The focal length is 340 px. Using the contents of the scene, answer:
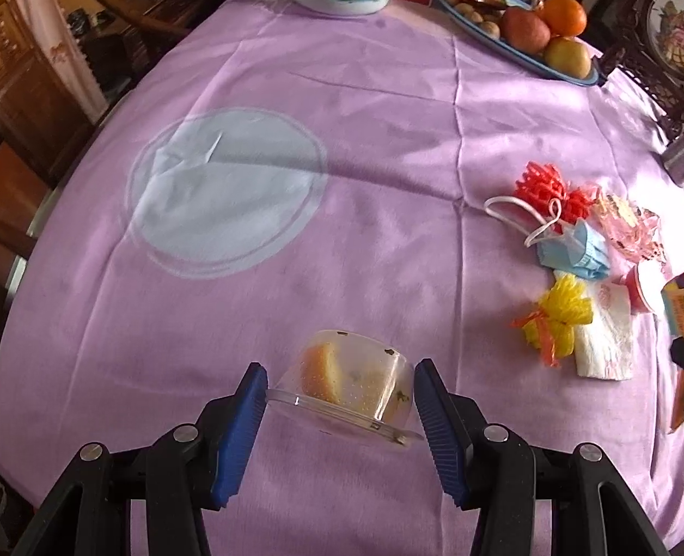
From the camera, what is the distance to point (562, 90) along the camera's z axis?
1.097 ft

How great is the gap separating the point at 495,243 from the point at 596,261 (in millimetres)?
89

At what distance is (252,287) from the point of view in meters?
0.20

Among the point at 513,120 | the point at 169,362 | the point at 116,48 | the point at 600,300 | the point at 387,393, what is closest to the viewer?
the point at 387,393

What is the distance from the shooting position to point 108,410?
161mm

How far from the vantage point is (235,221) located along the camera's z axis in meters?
0.22

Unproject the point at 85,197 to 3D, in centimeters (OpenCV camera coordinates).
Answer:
(-20.8, -6.7, 20.8)

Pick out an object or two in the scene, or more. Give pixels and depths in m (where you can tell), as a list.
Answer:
- yellow mesh [562,319]
- mask [573,251]: 0.209 m
- napkin [605,338]: 0.211 m
- clear plastic cup [352,388]
- purple tablecloth [287,153]: 0.245 m

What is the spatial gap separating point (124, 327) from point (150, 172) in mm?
124

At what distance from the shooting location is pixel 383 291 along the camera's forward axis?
0.697 ft

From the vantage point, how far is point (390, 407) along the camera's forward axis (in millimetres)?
105

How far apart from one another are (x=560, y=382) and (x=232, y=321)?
233 millimetres

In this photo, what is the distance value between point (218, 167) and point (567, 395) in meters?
0.31

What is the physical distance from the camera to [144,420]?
0.16 meters

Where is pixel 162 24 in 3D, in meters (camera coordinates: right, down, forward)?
(-0.380, -0.539, 0.479)

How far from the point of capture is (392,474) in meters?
0.17

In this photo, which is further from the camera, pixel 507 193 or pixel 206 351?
pixel 507 193

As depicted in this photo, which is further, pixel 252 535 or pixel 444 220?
pixel 444 220
